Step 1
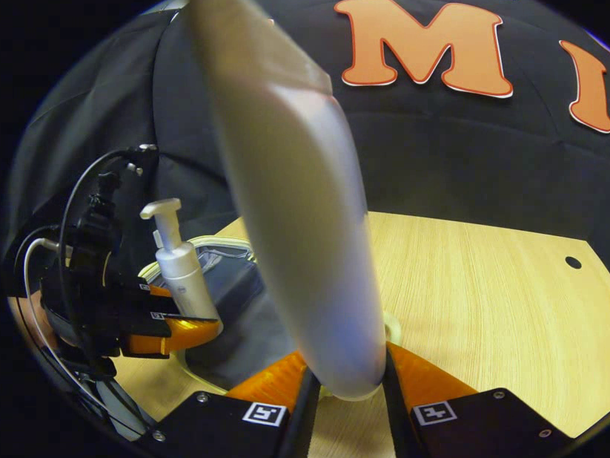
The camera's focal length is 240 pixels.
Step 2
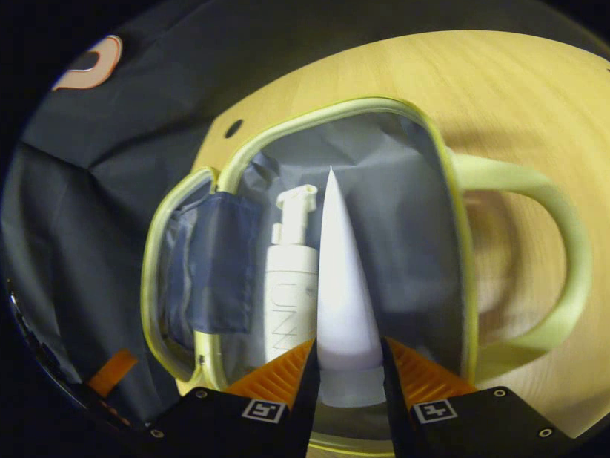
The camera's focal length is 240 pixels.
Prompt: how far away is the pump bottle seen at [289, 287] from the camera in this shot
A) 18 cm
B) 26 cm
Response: A

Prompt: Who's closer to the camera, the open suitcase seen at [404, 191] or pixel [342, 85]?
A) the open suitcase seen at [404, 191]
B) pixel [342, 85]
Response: A

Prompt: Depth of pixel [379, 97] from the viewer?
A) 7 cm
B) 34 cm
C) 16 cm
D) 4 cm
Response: C

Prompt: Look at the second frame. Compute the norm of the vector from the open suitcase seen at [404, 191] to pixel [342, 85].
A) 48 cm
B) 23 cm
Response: B

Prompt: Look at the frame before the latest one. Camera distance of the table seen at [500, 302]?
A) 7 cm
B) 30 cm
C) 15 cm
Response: B

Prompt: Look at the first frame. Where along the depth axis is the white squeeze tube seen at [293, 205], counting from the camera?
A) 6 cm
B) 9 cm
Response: A

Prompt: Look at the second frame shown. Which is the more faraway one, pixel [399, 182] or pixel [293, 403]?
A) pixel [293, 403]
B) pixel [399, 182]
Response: B

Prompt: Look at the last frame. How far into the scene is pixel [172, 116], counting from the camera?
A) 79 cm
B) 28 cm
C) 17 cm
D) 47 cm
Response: D

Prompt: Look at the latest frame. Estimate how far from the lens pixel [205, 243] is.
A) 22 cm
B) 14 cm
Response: A

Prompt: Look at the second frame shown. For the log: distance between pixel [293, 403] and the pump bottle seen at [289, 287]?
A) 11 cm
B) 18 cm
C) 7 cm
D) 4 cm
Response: A

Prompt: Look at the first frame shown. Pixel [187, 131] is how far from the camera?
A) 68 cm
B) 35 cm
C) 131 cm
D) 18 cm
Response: A

